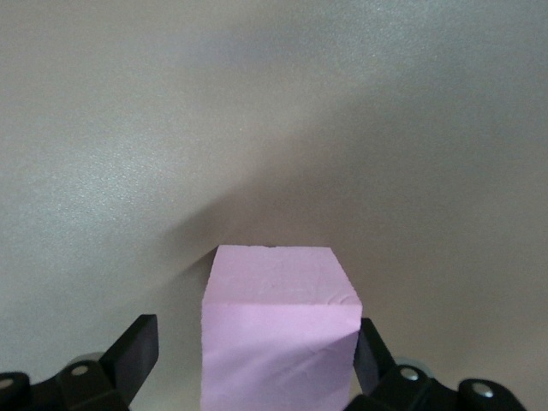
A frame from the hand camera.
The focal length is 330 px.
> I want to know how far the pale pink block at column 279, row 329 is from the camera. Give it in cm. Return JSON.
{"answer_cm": 12.8}
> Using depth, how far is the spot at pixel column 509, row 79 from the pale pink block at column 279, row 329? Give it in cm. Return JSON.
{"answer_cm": 16.8}
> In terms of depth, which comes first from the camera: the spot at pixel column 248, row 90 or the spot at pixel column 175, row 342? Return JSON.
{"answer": "spot at pixel column 248, row 90"}
